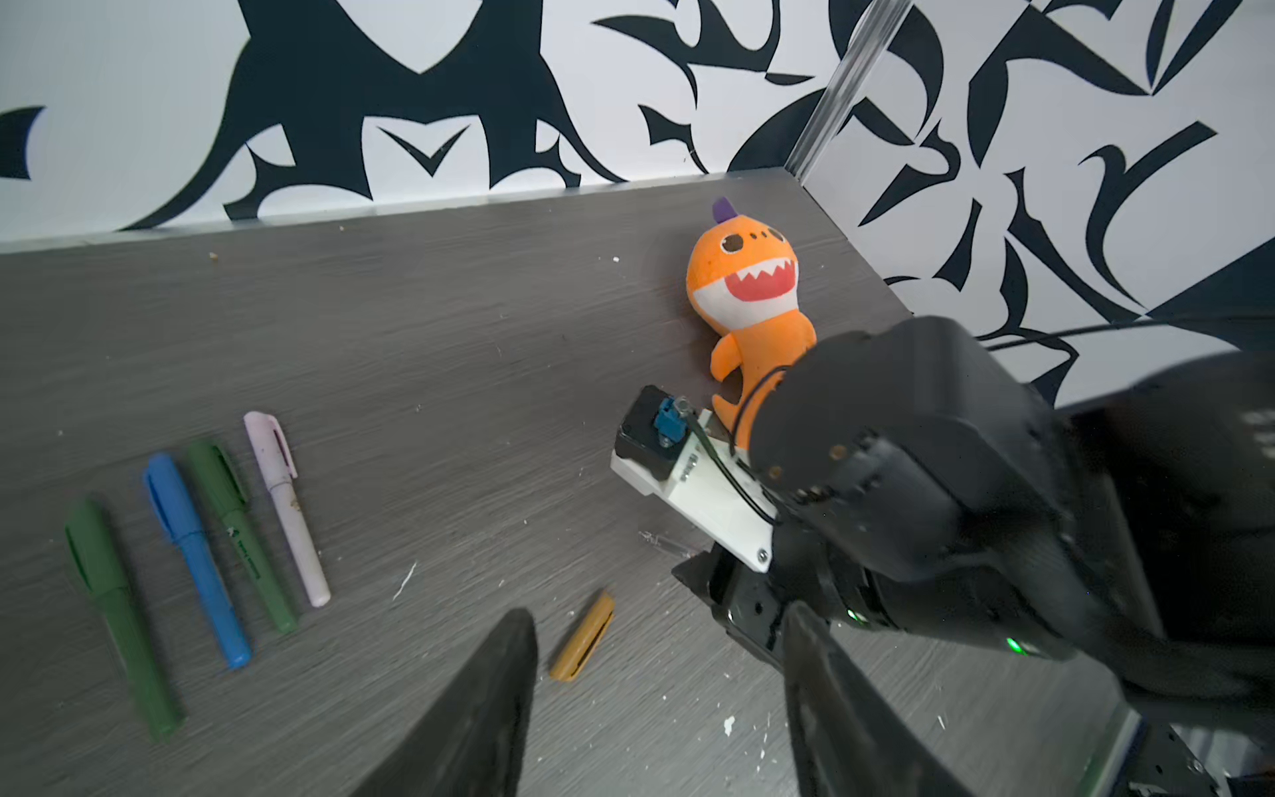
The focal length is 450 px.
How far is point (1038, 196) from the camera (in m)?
0.549
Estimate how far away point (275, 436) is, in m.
0.316
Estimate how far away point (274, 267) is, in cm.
38.9
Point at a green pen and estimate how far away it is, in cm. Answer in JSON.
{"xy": [210, 463], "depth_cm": 29.3}
